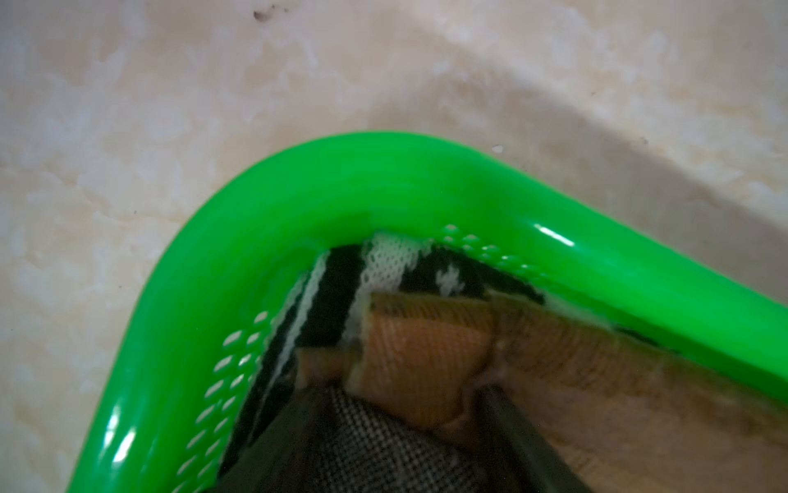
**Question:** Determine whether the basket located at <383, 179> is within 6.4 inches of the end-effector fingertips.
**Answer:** yes

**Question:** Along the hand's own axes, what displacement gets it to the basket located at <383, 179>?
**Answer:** 0.1 inches to the left / 2.7 inches up / 0.3 inches forward

